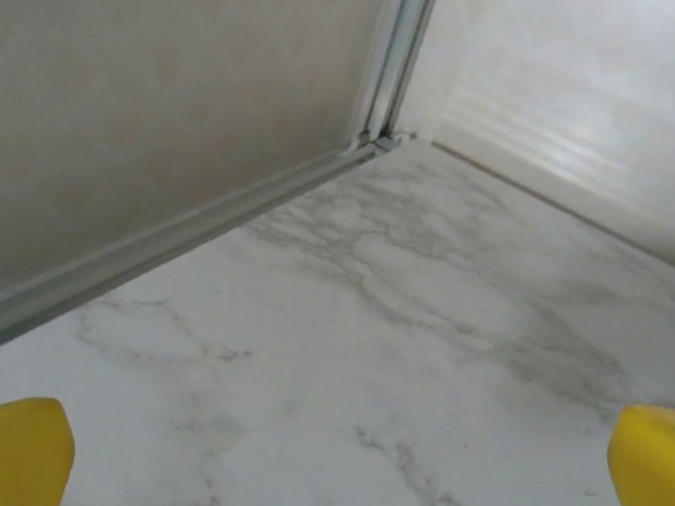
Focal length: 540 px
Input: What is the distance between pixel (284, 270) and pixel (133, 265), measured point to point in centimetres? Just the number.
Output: 8.9
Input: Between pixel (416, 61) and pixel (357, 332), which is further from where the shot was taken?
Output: pixel (416, 61)
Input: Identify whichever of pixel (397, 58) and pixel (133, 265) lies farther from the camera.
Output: pixel (397, 58)
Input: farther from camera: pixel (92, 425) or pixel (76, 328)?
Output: pixel (76, 328)
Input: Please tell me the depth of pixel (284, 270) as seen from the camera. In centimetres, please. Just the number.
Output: 32.1
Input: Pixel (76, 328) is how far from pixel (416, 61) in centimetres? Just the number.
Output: 42.8
